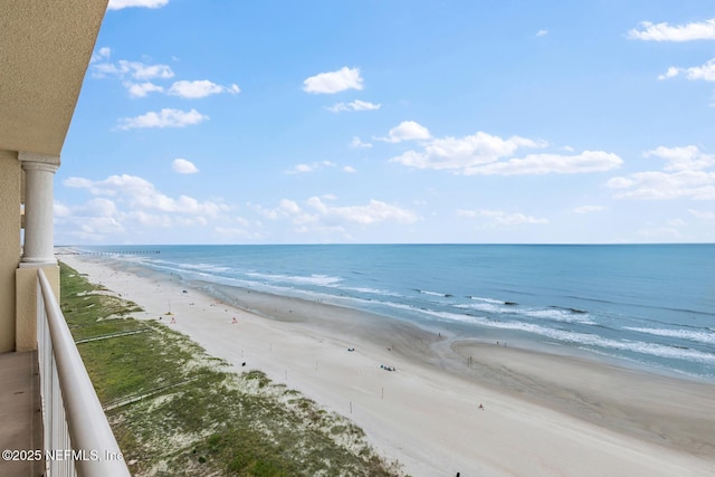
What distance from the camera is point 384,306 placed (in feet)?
104

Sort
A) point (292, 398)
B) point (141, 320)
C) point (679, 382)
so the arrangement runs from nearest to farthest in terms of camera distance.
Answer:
point (292, 398) < point (679, 382) < point (141, 320)

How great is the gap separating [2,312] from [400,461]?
27.9 feet

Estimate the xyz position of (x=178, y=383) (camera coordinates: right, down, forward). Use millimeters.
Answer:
(-5972, 4837, 12344)

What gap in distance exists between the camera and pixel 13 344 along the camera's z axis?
16.8ft

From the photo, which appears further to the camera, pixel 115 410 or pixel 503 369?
pixel 503 369

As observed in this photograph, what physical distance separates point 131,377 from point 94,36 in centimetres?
1323

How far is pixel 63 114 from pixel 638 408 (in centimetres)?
1869

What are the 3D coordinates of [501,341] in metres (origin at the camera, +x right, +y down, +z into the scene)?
(8.49, 6.08, 21.91)

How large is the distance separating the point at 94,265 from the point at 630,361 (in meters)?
78.6

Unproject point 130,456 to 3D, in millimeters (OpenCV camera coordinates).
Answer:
(-5325, 5102, 8680)

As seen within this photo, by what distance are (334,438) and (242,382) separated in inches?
180

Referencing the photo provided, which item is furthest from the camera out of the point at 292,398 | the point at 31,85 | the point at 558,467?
the point at 292,398

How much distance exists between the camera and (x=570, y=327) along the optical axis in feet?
83.2

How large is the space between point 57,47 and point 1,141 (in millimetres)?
2895

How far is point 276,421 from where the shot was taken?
1041 centimetres

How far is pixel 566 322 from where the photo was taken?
88.7 ft

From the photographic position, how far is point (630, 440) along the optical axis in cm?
1169

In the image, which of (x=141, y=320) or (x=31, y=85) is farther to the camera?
(x=141, y=320)

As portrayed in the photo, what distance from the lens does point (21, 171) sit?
5730mm

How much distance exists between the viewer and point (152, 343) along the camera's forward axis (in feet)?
55.0

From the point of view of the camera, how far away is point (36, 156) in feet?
16.5

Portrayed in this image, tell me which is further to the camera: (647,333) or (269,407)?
(647,333)
